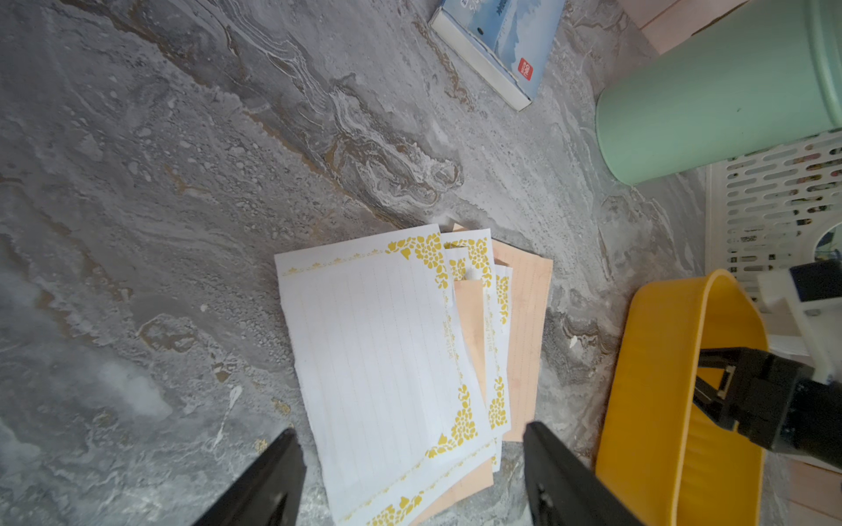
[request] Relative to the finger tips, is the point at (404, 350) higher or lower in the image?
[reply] The point at (404, 350) is higher in the image.
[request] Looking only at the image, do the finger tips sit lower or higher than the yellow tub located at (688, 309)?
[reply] In the image, the finger tips appear lower than the yellow tub located at (688, 309).
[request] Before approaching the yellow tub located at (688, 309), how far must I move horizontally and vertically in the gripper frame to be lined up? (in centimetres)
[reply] Move 23.2 cm to the right and 5.2 cm down.
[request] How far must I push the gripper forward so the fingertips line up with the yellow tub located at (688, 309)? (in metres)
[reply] Approximately 0.144 m.
